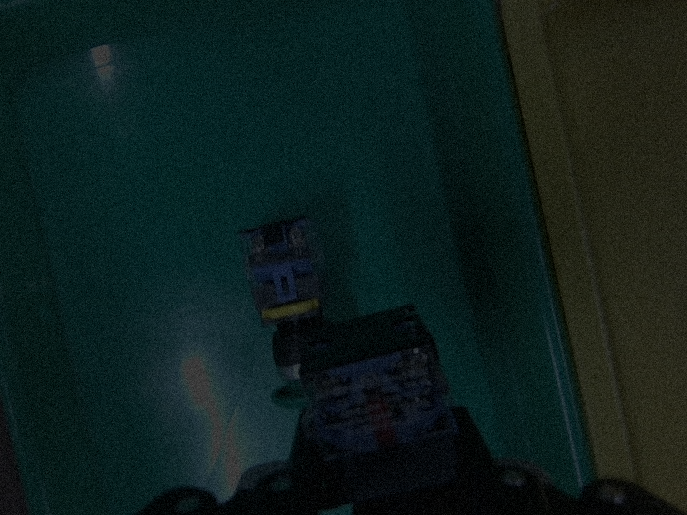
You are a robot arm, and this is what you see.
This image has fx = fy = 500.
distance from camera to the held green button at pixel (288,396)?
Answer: 229 millimeters
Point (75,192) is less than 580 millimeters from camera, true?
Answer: Yes
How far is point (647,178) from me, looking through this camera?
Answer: 217 millimeters
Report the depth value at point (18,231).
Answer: 229 millimeters
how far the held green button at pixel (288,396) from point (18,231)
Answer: 145 millimeters
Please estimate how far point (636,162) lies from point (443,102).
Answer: 87 millimeters
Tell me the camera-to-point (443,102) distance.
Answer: 222 millimeters
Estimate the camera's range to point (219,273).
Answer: 231 millimeters
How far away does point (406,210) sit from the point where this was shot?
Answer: 225 millimeters
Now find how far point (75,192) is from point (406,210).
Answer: 155 millimeters
